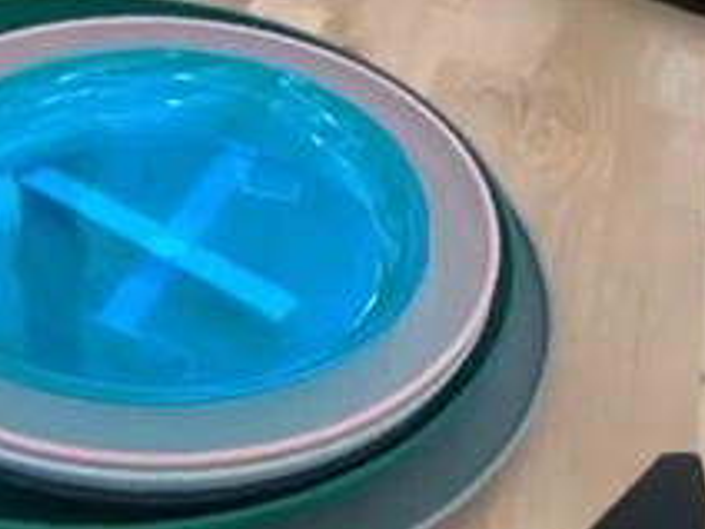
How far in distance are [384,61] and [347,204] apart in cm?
15.7

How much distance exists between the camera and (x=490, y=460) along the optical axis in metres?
0.343

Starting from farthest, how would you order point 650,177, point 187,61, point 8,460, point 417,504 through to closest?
1. point 650,177
2. point 187,61
3. point 417,504
4. point 8,460

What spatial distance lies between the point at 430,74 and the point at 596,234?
0.403ft

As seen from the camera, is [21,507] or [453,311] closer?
[21,507]

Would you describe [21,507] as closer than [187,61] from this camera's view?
Yes

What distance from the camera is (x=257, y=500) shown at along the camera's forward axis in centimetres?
30.5

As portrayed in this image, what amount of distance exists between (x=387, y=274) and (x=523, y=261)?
6.4cm

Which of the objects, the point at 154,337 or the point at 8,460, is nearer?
the point at 8,460

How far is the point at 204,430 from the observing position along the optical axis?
30.1 centimetres

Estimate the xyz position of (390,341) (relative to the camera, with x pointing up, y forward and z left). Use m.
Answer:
(-0.024, 0.338, -0.013)

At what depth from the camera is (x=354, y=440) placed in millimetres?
307

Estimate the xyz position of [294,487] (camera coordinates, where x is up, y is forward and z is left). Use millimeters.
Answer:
(-62, 309, 15)

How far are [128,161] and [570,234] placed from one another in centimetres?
17.7

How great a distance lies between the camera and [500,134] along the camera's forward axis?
19.84 inches

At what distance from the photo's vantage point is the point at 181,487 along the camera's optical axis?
0.293 meters

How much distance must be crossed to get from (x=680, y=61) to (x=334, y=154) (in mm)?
265

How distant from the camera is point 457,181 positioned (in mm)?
393

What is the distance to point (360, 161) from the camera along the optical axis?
404mm

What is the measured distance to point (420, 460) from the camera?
333mm

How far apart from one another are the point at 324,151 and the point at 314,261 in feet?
0.165

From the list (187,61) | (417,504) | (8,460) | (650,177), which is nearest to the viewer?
(8,460)

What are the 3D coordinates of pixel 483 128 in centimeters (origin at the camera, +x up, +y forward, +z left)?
(6.3, 50.4, -6.2)
